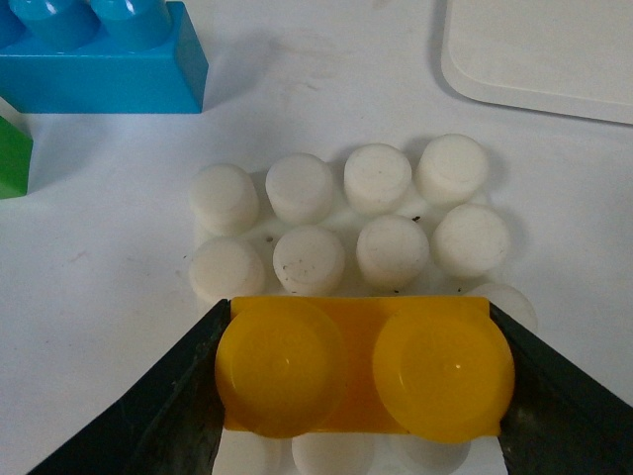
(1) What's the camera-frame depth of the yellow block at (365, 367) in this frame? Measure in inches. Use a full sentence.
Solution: The yellow block at (365, 367) has a depth from the camera of 3.3 in.
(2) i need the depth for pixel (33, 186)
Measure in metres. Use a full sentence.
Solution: The camera is separated from pixel (33, 186) by 0.182 m.
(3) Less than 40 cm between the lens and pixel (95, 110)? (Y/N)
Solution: Y
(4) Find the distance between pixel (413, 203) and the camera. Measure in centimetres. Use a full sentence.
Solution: From the lens, pixel (413, 203) is about 16.7 cm away.
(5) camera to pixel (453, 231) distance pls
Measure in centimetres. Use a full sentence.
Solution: Pixel (453, 231) sits 14.7 cm from the camera.
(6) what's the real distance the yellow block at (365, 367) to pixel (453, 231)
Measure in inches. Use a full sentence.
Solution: The real-world distance between the yellow block at (365, 367) and pixel (453, 231) is approximately 3.2 in.
